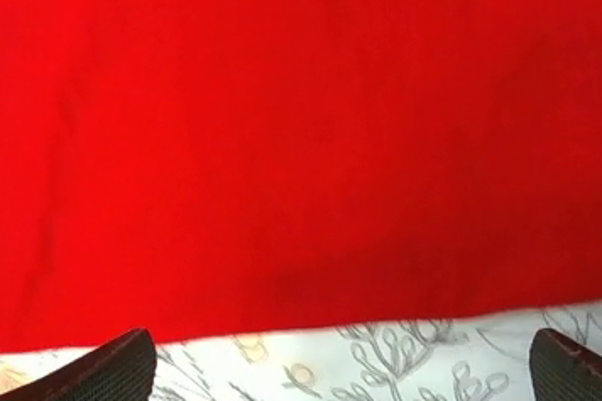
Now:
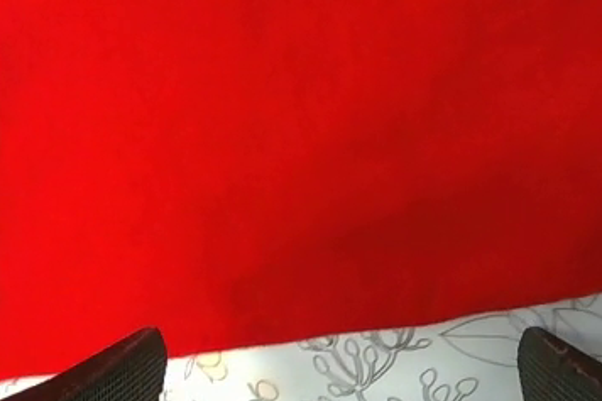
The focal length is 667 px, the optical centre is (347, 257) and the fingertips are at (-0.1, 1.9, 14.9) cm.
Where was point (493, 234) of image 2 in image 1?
[538, 236]
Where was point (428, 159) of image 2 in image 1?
[484, 163]
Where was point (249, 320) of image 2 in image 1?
[294, 307]
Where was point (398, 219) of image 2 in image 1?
[450, 216]
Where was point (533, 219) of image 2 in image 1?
[577, 223]
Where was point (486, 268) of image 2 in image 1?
[527, 267]
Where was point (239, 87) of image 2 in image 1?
[312, 87]
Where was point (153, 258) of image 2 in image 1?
[207, 241]
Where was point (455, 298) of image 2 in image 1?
[497, 294]
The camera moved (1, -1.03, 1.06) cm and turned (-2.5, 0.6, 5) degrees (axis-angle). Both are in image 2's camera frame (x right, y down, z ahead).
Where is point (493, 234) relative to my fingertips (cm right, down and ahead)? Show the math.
Same point in image 1: (538, 236)
Lens distortion: small
Without the rotation = (538, 236) rotated by (2.5, -0.6, -5) degrees = (527, 191)
Shift in y = 191 - 234 = -43 px
Pixels from centre = 191 - 257 = -66 px
Depth = (focal length × move down - pixels from centre × move ahead) / shift = (667 × (-1.03) - (-66) × 1.06) / (-43) = (-687.01 - (-69.96)) / (-43) = -617.05 / (-43) = 14.3 cm
Right of the camera = (x - centre x) × depth / focal length = (493 - 347) × 14.3 / 667 = 3.1 cm
Down from the camera = (y - centre y) × depth / focal length = (234 - 257) × 14.3 / 667 = -0.5 cm
From the fingertips = (right, down, depth) - fingertips = (3.1, -0.5, 14.3) - (-0.1, 1.9, 14.9) = (3.2, -2.4, -0.6) cm
Would the fingertips close on that exact spot? no
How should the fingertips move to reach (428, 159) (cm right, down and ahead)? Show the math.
Same point in image 1: (484, 163)
Lens distortion: small
Without the rotation = (484, 163) rotated by (2.5, -0.6, -5) degrees = (468, 122)
Shift in x = 468 - 428 = 40 px
Pixels from centre = 468 - 347 = 121 px
Depth = (focal length × move right - pixels from centre × move ahead) / shift = (667 × 1 - 121 × 1.06) / 40 = (667 - 128.26) / 40 = 538.74 / 40 = 13.5 cm
Right of the camera = (x - centre x) × depth / focal length = (428 - 347) × 13.5 / 667 = 1.6 cm
Down from the camera = (y - centre y) × depth / focal length = (159 - 257) × 13.5 / 667 = -2.0 cm
From the fingertips = (right, down, depth) - fingertips = (1.6, -2.0, 13.5) - (-0.1, 1.9, 14.9) = (1.7, -3.9, -1.4) cm
Would the fingertips close on that exact spot? no
